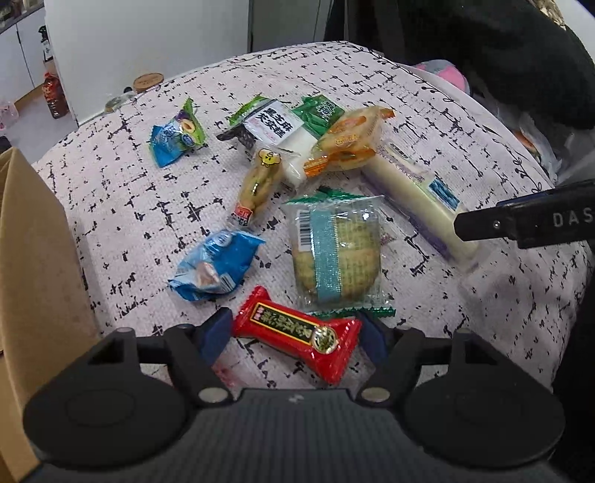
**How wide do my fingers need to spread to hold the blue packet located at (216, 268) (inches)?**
Roughly 1.3 in

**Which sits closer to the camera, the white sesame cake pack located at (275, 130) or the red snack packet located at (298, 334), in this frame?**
The red snack packet

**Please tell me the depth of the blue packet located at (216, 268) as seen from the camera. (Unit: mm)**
Roughly 145 mm

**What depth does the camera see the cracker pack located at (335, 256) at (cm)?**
Roughly 14.7 cm

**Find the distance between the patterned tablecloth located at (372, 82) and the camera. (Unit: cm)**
Roughly 30.4 cm

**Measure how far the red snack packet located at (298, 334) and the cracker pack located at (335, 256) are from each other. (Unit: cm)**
Roughly 4.6 cm

